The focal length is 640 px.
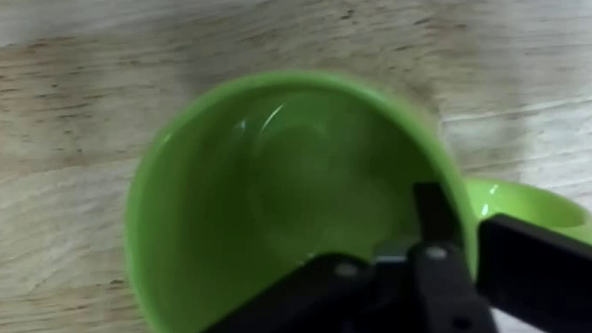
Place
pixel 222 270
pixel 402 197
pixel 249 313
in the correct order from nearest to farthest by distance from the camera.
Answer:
pixel 249 313, pixel 222 270, pixel 402 197

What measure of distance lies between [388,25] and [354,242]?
80mm

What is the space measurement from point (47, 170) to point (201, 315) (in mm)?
124

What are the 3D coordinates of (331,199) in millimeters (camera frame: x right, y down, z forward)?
(13, 12, 231)

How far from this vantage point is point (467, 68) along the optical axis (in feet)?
0.76

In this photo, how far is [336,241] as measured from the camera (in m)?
0.23

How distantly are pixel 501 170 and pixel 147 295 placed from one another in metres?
0.14

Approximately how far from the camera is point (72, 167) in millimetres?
266

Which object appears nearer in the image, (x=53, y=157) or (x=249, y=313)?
(x=249, y=313)

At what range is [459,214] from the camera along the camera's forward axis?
0.14 meters

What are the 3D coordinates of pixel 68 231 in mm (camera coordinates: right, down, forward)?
(-93, 27, 272)

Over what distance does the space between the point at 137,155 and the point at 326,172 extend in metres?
0.08

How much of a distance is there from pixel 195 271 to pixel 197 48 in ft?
0.32

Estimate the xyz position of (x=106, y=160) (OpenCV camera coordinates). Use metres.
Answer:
(-0.075, -0.002, 0.263)

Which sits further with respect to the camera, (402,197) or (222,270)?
(402,197)

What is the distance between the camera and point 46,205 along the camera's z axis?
0.27 m

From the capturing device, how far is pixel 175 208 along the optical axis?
183 millimetres

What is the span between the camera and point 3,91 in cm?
26.3

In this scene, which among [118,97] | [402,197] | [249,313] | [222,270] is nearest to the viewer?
[249,313]

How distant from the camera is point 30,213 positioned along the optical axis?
273 mm

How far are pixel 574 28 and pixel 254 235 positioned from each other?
135 millimetres

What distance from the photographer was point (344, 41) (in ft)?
0.78

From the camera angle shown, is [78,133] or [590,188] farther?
[78,133]
